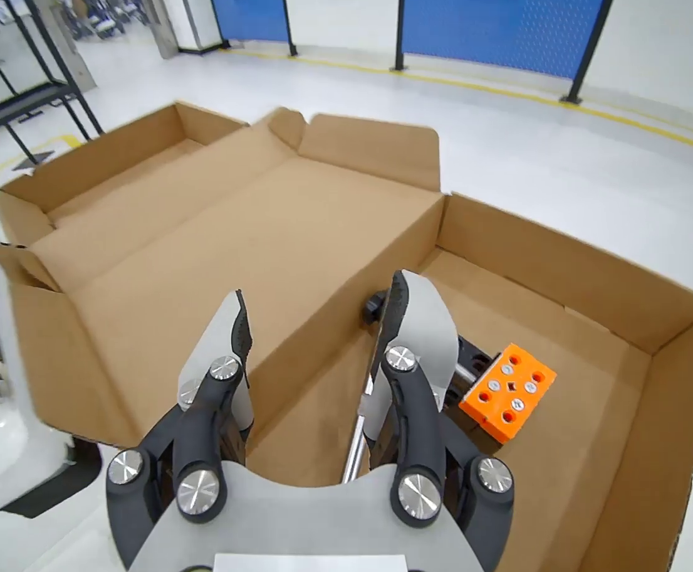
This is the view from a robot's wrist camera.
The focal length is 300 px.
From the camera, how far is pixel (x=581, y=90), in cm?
about 212.5cm
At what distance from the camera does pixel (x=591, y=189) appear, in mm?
about 1577mm
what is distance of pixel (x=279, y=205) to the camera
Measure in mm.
about 313mm
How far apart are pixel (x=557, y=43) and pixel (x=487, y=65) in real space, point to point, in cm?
about 48.9cm
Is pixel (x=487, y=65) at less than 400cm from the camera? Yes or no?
yes
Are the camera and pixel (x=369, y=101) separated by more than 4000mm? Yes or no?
no
